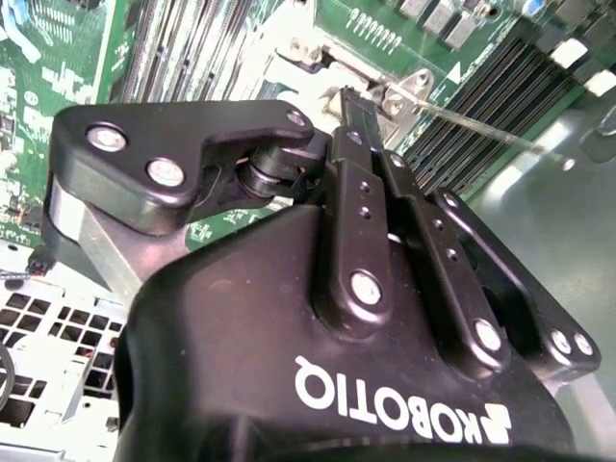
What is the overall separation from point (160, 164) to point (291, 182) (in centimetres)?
4.6

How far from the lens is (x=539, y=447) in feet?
0.197

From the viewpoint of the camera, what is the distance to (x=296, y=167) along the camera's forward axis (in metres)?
0.108

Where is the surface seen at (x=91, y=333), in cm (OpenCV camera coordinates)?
(-15.3, 7.3, 26.9)

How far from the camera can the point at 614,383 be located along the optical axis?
0.116 metres

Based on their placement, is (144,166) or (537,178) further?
(537,178)

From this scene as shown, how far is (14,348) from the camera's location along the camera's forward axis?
0.239 metres

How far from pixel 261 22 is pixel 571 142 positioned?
0.454 feet

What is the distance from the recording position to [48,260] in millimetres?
216

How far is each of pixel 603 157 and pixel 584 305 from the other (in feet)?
0.198

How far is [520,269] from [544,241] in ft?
0.249

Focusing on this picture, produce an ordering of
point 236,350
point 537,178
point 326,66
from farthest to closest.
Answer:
point 537,178 → point 326,66 → point 236,350

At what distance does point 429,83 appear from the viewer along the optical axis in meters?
0.155

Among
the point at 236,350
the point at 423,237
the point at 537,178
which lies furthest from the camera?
the point at 537,178

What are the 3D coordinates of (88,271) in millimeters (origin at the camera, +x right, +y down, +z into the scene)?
(-48, 9, 83)

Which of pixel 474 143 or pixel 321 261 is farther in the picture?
pixel 474 143

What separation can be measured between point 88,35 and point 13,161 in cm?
8.0

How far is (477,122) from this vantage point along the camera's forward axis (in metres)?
0.166

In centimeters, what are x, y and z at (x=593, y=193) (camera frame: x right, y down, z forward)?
(11.2, -1.4, 14.8)

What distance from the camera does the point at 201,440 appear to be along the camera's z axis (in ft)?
0.141

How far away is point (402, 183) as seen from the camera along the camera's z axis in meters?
0.103

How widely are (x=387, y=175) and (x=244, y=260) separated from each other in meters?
0.056

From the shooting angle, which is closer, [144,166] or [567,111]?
[144,166]
